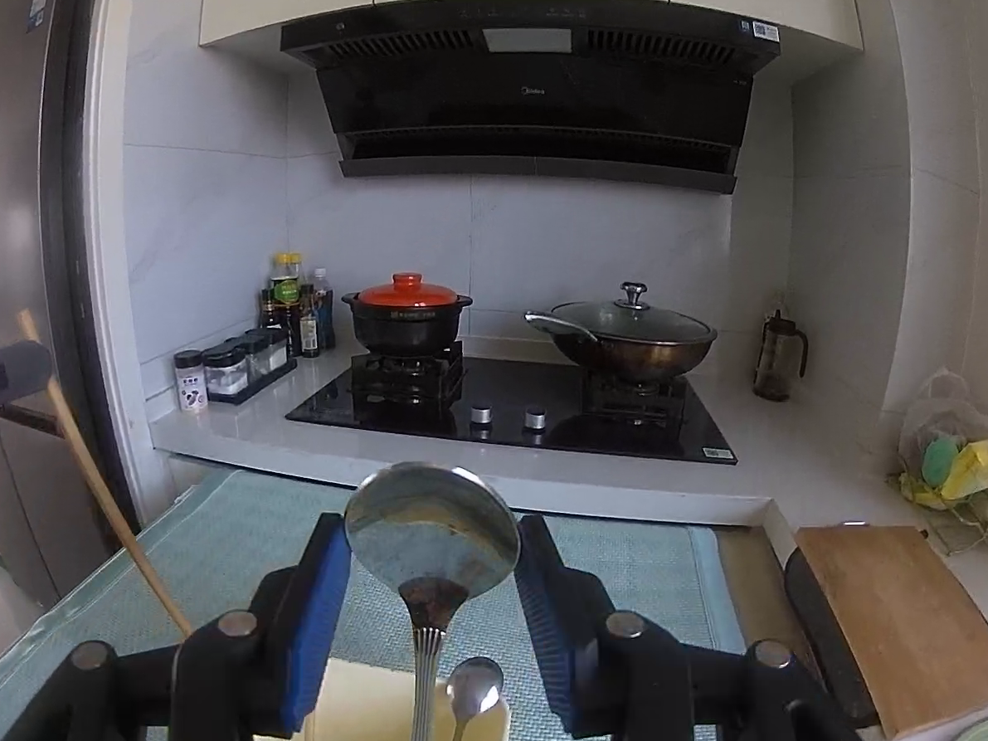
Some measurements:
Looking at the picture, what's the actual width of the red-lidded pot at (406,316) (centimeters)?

21.8

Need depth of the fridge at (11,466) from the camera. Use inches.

38.9

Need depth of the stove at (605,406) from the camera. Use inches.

33.5

